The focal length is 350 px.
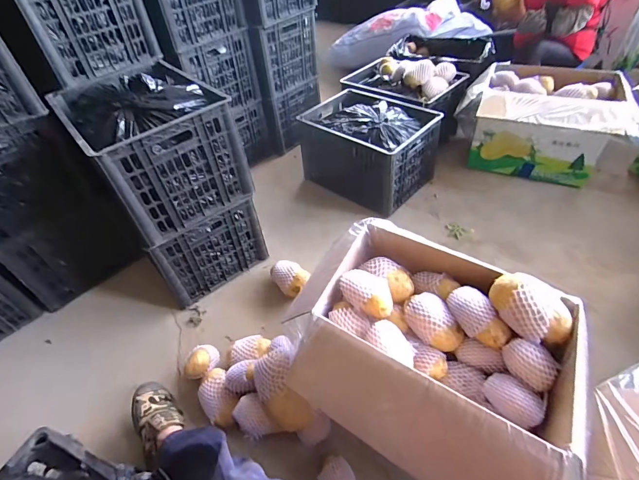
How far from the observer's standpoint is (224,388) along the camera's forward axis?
0.831 metres

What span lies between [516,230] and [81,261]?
145.4 centimetres

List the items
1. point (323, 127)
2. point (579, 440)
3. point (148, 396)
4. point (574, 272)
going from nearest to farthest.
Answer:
point (579, 440)
point (148, 396)
point (574, 272)
point (323, 127)

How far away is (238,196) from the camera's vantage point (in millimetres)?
1002

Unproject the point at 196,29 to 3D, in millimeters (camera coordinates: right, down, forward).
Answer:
(-412, -702, 1155)

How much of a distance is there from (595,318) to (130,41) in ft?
5.125

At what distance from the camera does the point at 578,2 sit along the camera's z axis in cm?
128.9

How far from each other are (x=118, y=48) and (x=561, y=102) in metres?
1.427

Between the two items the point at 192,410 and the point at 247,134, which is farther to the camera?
the point at 247,134

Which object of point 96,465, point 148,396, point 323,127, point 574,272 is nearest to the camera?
point 96,465

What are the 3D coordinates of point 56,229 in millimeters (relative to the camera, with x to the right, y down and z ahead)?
(-787, -31, 1034)

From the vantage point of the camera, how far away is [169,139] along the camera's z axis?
2.659 feet

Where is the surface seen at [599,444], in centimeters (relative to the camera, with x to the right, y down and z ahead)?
(45.3, 33.1, 55.9)

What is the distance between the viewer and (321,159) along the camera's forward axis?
134.6cm

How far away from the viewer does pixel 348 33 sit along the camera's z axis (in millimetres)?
2084

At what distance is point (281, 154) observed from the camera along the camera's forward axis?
5.329ft

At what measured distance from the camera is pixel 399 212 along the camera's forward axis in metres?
1.324

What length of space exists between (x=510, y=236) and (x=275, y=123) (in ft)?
3.448

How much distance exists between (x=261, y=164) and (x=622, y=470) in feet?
4.923

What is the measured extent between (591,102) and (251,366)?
4.268 ft

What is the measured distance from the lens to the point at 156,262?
0.947 meters

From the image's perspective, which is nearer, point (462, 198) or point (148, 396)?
point (148, 396)

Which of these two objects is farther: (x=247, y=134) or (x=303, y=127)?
(x=247, y=134)
